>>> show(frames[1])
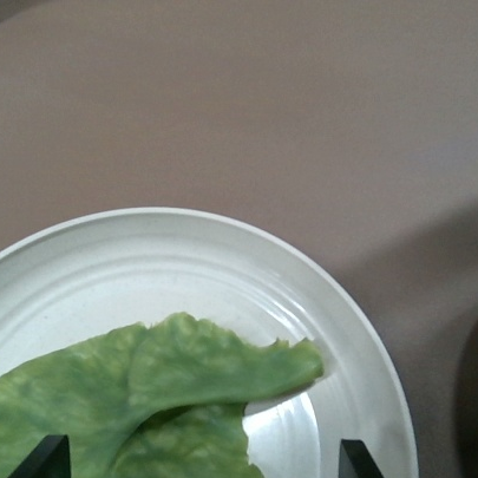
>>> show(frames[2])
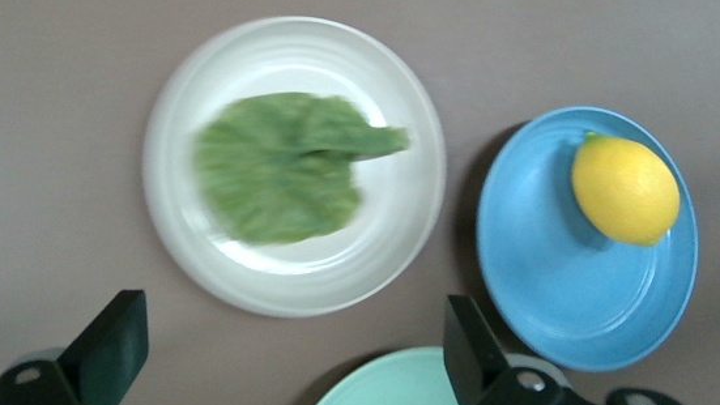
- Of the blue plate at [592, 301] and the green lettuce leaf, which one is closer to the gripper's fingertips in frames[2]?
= green lettuce leaf
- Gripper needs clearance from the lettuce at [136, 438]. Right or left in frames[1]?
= right
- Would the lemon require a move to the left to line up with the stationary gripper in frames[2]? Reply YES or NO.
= YES
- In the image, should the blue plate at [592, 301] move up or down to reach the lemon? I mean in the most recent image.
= up
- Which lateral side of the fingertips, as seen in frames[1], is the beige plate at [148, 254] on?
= left
